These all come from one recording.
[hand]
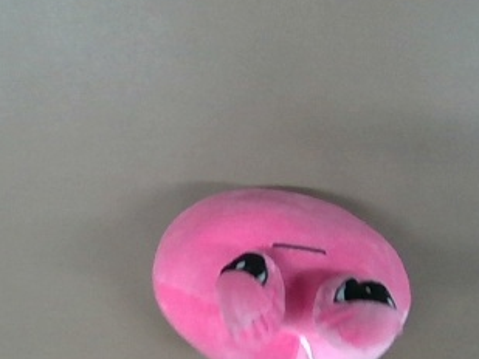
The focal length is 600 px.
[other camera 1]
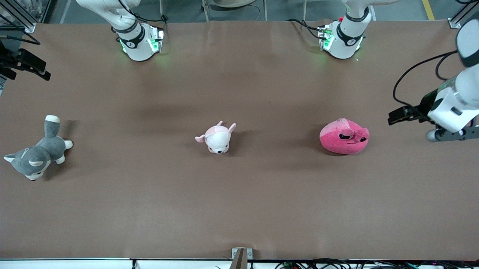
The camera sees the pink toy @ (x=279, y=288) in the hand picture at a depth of 14.0 inches.
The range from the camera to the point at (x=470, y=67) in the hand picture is 19.5 inches.
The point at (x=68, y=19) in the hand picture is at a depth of 19.3 inches.
